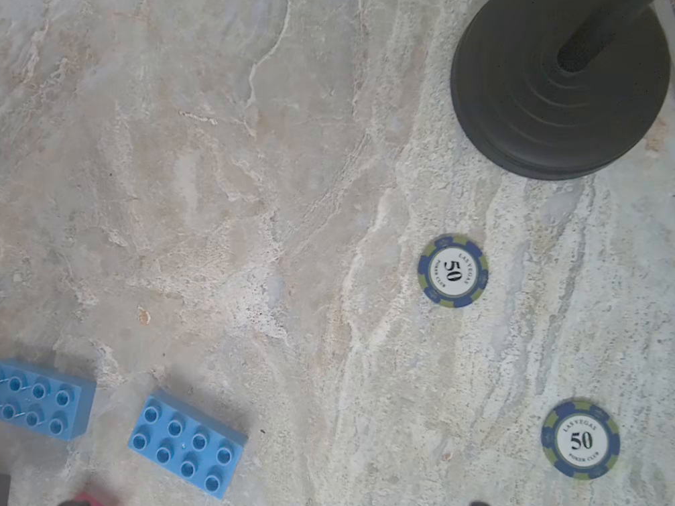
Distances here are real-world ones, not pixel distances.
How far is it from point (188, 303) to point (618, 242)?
0.854ft

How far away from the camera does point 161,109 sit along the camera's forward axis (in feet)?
0.959

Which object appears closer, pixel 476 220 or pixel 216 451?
pixel 216 451

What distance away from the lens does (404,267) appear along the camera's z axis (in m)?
0.286

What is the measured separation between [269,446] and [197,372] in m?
0.062

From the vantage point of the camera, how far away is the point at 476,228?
11.40 inches

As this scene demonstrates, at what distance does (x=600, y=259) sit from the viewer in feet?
0.951

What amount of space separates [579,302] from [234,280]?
0.205 m

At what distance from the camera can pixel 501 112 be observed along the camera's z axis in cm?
28.1

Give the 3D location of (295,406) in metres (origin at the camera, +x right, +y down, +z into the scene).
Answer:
(-0.028, 0.088, 0.275)

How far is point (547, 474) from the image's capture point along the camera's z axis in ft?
0.906

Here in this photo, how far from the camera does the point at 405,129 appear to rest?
29.5 centimetres

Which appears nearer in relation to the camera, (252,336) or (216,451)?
(216,451)

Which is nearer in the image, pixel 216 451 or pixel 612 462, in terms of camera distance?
pixel 216 451

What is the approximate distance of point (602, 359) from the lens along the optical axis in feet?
0.932

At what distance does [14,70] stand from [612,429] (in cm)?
43.8

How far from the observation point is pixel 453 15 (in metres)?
0.304

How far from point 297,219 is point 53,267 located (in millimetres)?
167

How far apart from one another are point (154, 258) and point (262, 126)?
10.7 cm

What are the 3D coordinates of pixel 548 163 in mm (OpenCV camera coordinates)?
(118, -47, 282)

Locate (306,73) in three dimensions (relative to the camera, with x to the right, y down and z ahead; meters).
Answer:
(-0.022, -0.109, 0.297)
